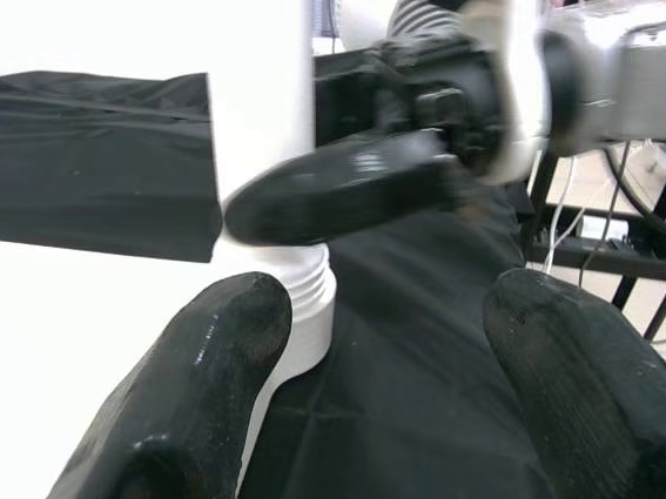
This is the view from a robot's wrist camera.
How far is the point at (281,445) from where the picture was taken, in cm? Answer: 21.2
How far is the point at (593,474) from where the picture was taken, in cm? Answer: 6.1
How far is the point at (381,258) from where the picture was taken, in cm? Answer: 32.2
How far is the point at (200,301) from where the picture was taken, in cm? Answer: 8.5
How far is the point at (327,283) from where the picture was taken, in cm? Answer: 21.9
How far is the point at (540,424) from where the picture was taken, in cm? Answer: 7.4
